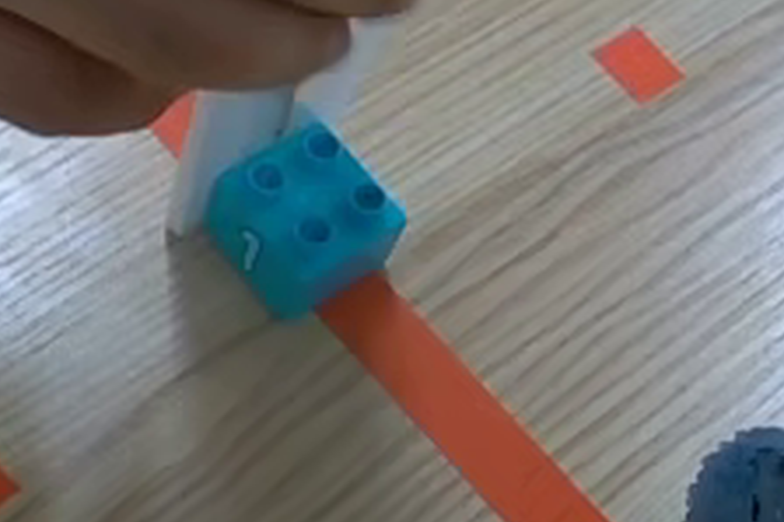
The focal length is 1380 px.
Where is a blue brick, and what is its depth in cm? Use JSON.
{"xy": [302, 218], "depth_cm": 29.5}
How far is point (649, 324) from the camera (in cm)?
32.3
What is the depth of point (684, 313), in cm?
32.6
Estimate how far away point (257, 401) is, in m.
0.301
